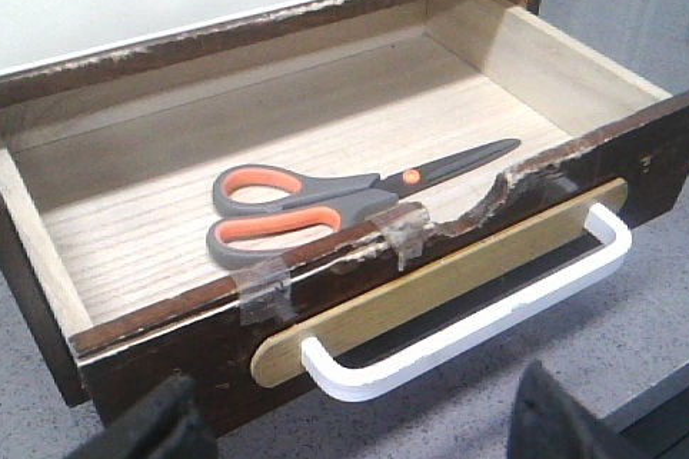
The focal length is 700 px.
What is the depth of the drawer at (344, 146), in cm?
38.9
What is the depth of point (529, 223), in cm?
30.5
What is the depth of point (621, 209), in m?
0.349
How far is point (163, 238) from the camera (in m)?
0.361
